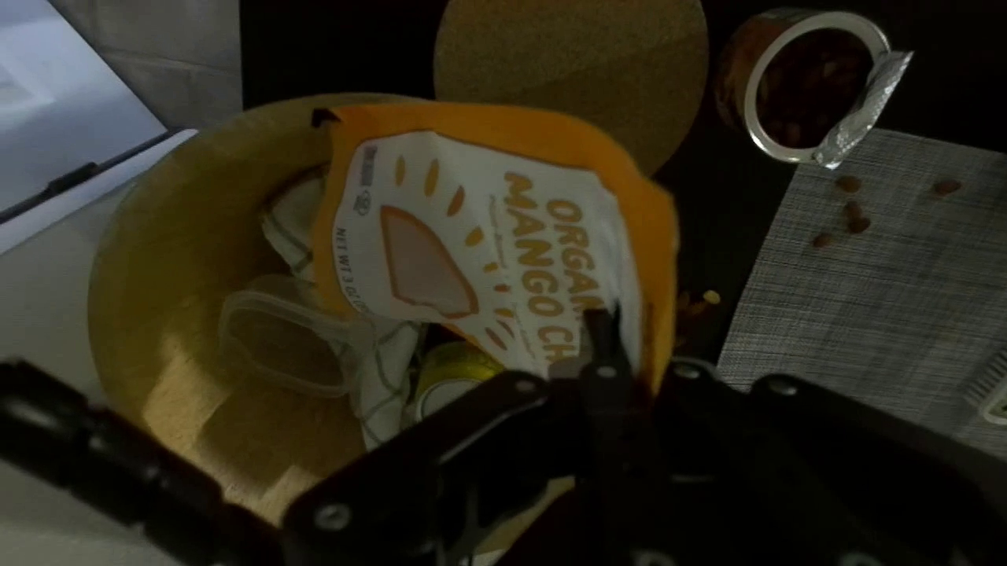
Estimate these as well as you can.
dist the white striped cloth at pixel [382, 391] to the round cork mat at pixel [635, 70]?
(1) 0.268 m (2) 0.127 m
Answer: 1
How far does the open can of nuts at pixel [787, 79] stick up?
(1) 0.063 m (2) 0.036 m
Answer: 1
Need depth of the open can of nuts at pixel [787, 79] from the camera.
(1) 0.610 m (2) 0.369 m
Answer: 2
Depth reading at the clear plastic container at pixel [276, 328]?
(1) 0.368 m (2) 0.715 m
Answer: 1
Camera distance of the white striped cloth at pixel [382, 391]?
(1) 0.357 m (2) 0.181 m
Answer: 1
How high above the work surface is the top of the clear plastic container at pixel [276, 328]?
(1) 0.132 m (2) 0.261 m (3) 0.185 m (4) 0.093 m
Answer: 1
